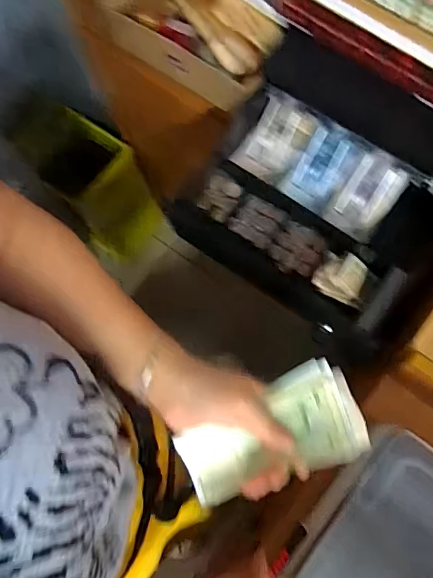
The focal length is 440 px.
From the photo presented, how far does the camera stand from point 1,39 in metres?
1.01

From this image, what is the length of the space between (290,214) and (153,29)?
35.6 cm

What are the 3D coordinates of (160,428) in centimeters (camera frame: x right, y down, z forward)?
(-5.5, 14.9, 46.2)

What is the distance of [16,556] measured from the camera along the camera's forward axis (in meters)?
0.24

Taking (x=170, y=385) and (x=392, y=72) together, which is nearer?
(x=170, y=385)

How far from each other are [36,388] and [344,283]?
398 mm

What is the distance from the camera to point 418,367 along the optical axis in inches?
18.37

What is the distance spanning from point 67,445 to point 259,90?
1.804 ft

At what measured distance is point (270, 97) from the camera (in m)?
0.63

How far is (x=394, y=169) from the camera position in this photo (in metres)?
0.58

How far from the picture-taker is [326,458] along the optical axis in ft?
1.09

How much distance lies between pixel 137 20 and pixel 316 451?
0.66 m

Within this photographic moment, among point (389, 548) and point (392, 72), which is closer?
point (389, 548)

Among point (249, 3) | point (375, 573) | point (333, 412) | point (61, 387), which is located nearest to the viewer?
point (61, 387)

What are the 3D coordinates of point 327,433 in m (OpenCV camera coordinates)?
(0.094, 0.121, 0.347)

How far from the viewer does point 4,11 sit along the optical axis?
0.99m

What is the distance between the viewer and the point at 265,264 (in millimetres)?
556

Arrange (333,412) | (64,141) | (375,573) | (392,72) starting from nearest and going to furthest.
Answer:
(333,412) < (375,573) < (392,72) < (64,141)

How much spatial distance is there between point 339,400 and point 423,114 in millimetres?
429

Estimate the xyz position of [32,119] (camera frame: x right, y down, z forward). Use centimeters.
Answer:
(-43.8, -40.4, 119.9)

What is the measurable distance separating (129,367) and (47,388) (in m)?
0.10

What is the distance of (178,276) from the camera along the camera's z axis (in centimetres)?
164.1

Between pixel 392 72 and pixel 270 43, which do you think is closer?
pixel 392 72
